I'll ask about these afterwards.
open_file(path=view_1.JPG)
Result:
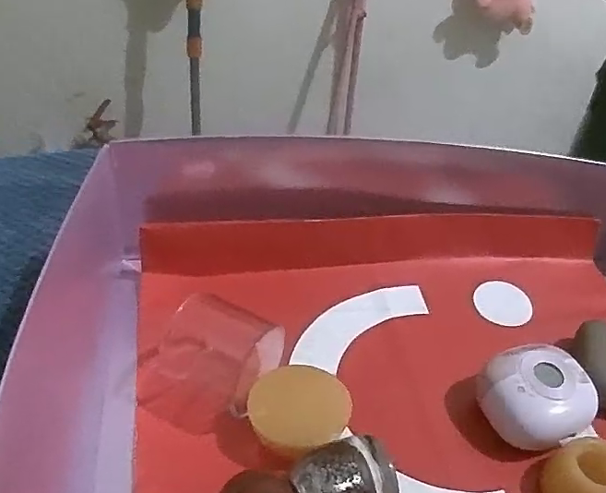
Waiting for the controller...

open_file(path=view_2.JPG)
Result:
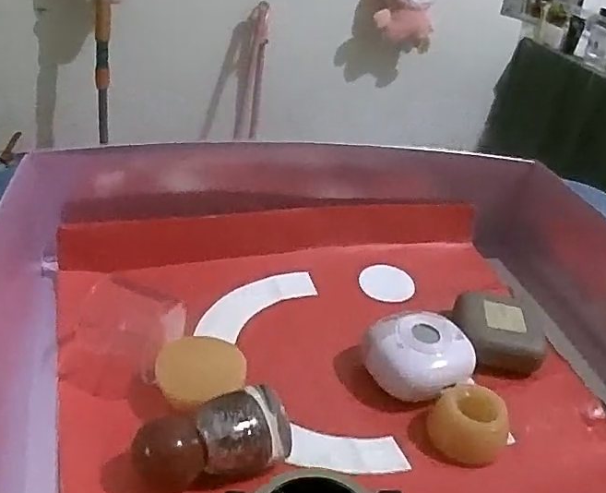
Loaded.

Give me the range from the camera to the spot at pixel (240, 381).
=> Estimated at 22.0 cm.
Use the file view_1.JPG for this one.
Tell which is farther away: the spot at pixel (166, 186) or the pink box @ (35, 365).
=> The spot at pixel (166, 186) is further.
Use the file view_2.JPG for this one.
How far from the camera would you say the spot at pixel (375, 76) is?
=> Estimated at 152.9 cm.
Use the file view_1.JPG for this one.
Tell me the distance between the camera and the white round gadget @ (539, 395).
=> 20.1 cm from the camera.
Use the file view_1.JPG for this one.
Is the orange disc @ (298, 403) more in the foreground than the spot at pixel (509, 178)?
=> yes
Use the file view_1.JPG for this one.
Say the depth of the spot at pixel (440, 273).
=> Estimated at 29.3 cm.
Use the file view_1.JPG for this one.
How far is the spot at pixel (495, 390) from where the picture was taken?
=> 20.9 cm.
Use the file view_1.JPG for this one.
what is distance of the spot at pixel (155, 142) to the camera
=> I'd estimate 25.5 cm.
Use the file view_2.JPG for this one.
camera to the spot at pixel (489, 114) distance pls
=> Approximately 168.3 cm.
